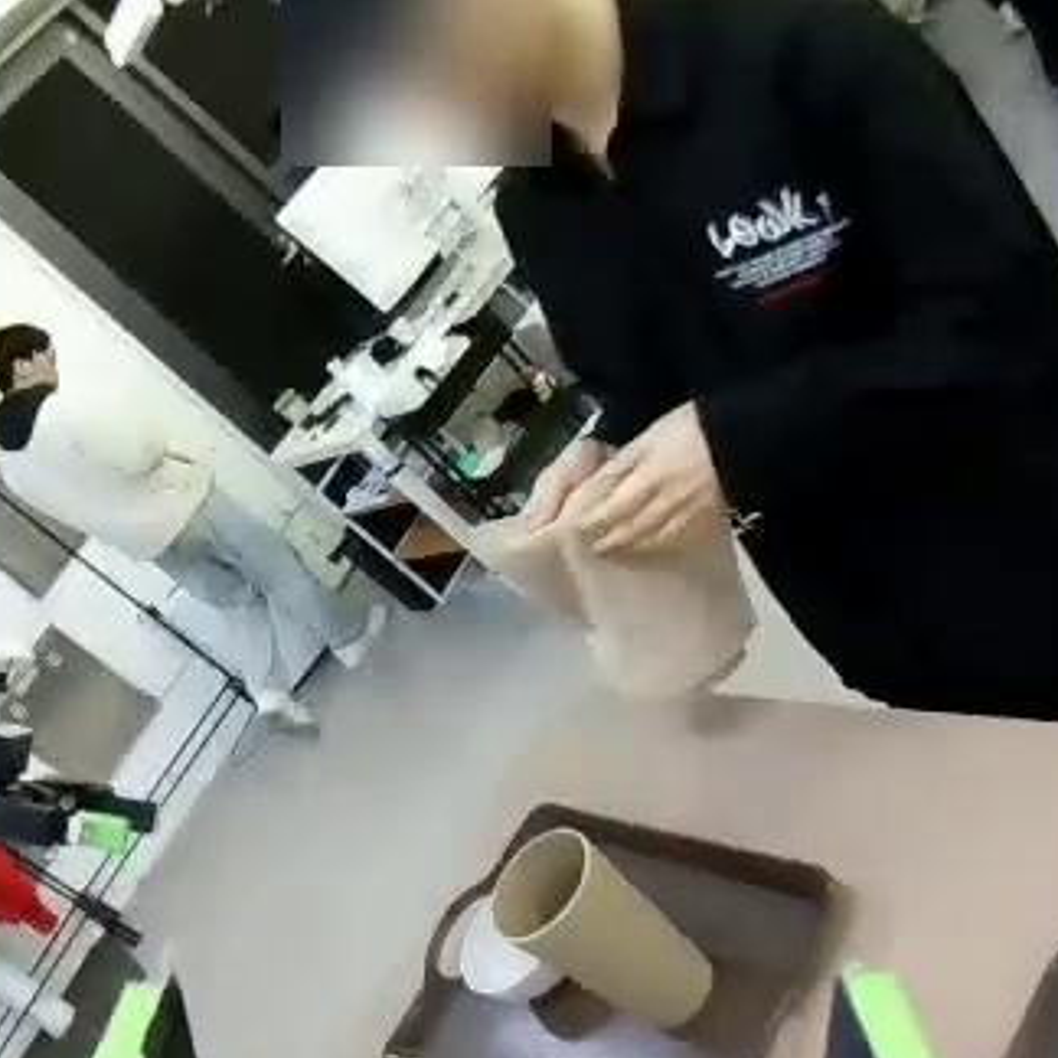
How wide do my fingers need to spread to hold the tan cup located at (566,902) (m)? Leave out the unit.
0.071

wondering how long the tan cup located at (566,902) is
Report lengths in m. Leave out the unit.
0.169

